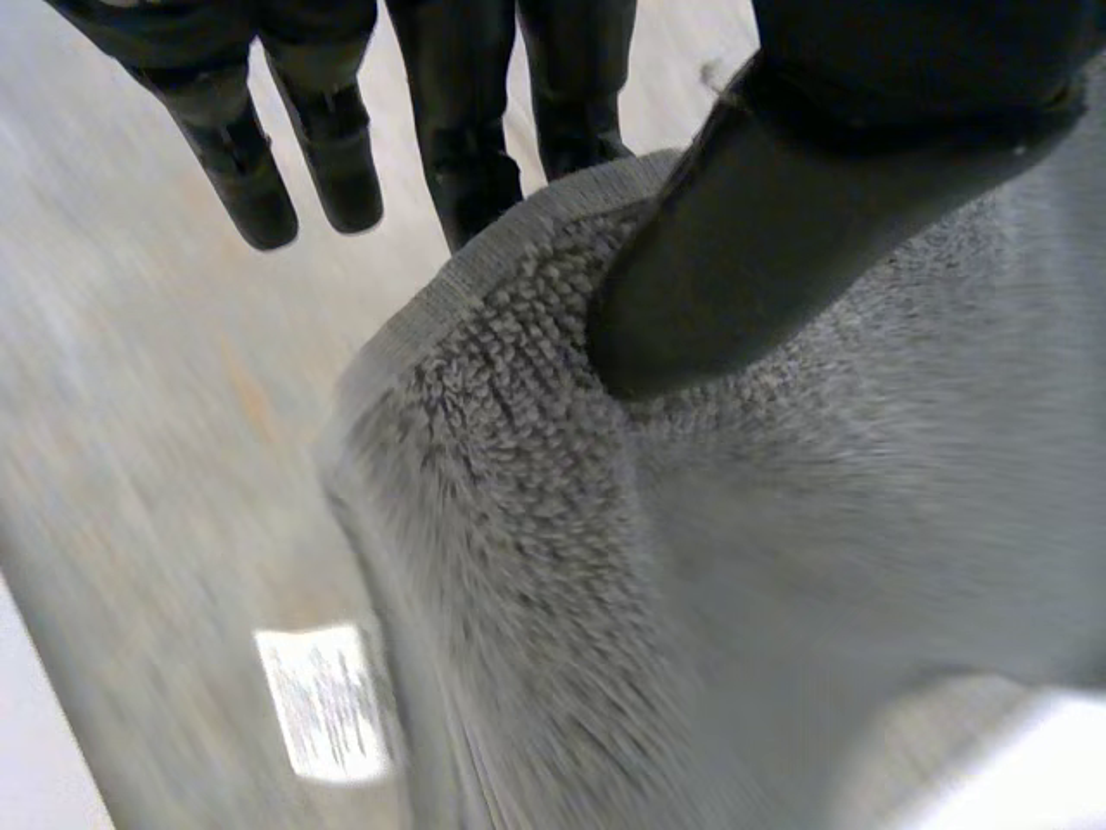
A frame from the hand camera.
Input: check: width of the white label < 14 centimeters? True or false?
Output: true
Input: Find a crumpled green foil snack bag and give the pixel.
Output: I don't see the crumpled green foil snack bag anywhere in the frame.
